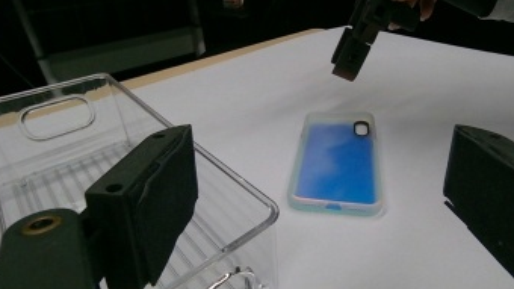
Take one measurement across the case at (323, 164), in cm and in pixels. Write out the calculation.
Physical size ≈ 7.6 cm
Edges: (294, 164), (377, 164)
Apparent size = 377 − 294 = 83 px
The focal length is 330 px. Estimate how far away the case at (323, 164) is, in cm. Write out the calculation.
Depth = focal length × physical size / apparent size = 330 × 7.6 / 83 = 30.2 cm
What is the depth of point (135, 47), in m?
1.643
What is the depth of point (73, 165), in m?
0.306
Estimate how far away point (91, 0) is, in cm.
164.4
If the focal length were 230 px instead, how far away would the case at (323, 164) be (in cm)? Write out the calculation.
Depth = focal length × physical size / apparent size = 230 × 7.6 / 83 = 21.1 cm
